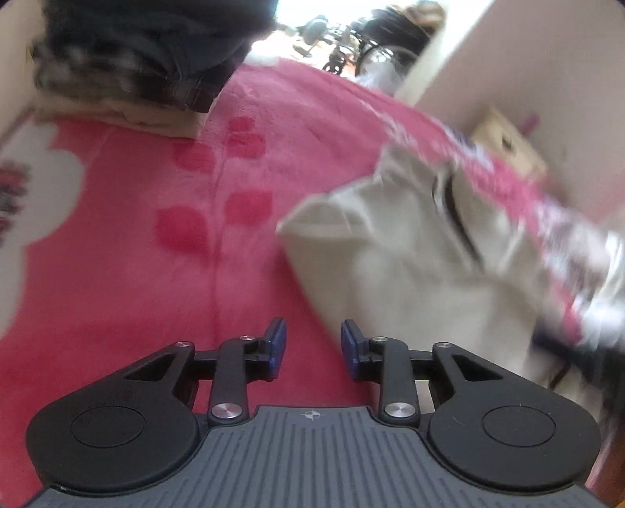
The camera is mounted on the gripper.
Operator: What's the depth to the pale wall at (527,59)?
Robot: 101 centimeters
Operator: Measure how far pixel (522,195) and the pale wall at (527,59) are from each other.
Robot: 115 centimeters
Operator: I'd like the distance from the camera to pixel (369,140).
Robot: 41 centimeters
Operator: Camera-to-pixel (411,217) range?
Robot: 32 centimeters
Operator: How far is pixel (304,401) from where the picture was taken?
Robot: 18 centimeters
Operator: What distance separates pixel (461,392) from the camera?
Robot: 6 centimeters
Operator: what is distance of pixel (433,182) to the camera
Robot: 37 centimeters
